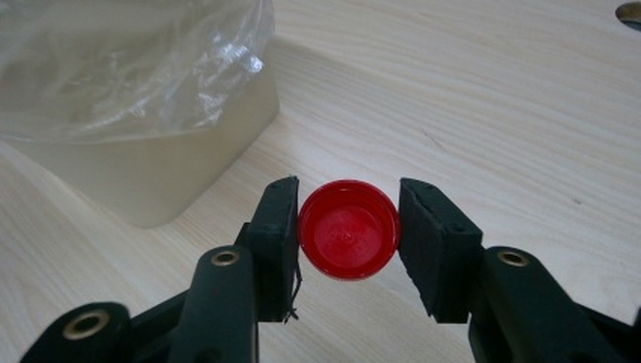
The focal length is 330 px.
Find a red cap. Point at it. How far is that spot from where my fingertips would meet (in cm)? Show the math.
Where the fingertips would meet: pixel (345, 200), depth ≈ 11.2 cm
Red cap: pixel (348, 220), depth ≈ 9.7 cm
Ahead = object depth - fingertip depth = 9.7 - 11.2 = -1.5 cm
Right of the fingertips ≈ 0.0 cm
Down from the fingertips ≈ 0.5 cm
Straight-line distance = √(ahead² + right² + down²) = √((-1.5)² + 0.0² + 0.5²) = 1.6 cm
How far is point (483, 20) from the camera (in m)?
0.294
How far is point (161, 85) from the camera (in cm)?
14.4
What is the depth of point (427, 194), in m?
0.090
